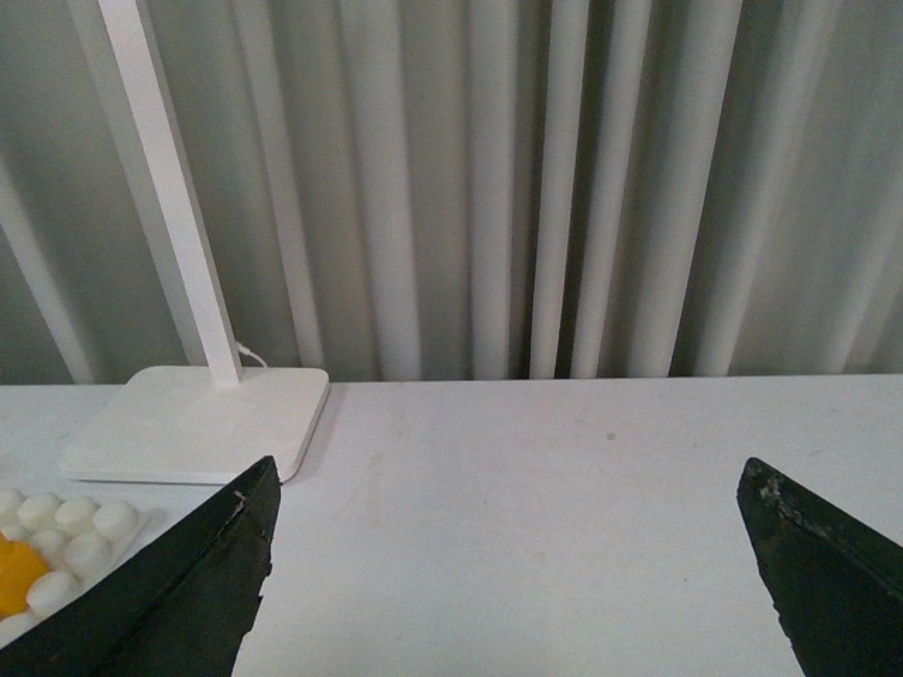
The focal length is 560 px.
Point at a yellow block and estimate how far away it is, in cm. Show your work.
Position in the image: (23, 564)
Edges: (24, 542), (24, 610)
Span in the image = 610 - 542 = 68 px
Real span: about 4.1 cm
Depth = focal length * real span / span in the image = 560 * 4.1 / 68 = 33.8 cm
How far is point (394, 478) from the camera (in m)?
0.478
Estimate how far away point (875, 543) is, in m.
0.076
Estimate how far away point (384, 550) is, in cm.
41.1
